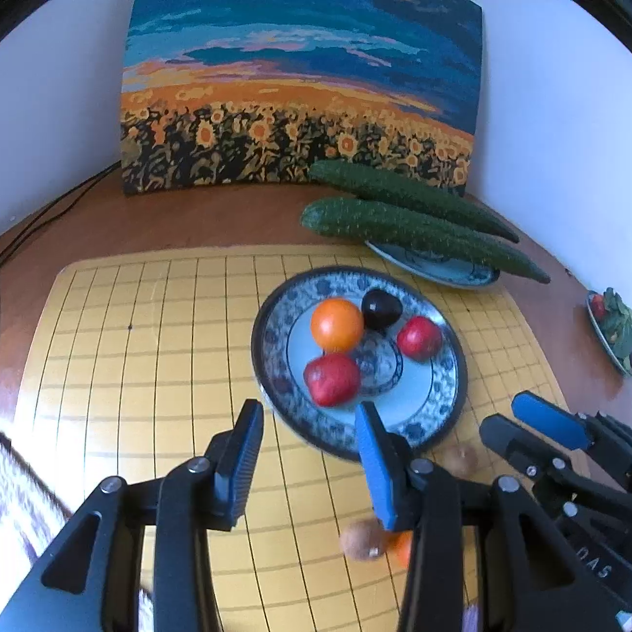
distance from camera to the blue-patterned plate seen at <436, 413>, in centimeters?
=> 17.6
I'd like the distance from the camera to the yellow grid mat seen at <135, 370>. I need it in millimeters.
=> 168
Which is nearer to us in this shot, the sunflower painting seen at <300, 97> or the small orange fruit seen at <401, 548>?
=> small orange fruit
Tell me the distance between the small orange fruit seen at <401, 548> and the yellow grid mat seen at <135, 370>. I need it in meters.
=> 0.191
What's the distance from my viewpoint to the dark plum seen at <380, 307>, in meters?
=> 0.199
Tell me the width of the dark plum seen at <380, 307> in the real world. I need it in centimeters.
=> 2.9
